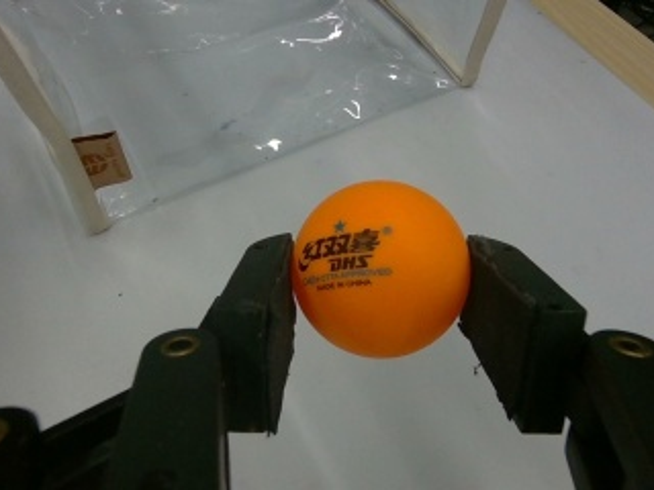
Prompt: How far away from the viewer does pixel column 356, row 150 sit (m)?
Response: 0.262

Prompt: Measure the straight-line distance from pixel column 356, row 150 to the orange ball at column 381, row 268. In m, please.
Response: 0.203

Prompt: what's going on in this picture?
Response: a dark gripper is holding an orange ping pong ball with printed writing on it over a pale surface, with a clear plastic bag behind it.

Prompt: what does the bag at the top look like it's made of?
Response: it looks like clear, shiny plastic with pale trim along its edges.

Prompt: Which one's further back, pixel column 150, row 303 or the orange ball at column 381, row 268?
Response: pixel column 150, row 303

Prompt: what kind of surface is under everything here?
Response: it's a plain, smooth white or light grey surface that looks like a tabletop.

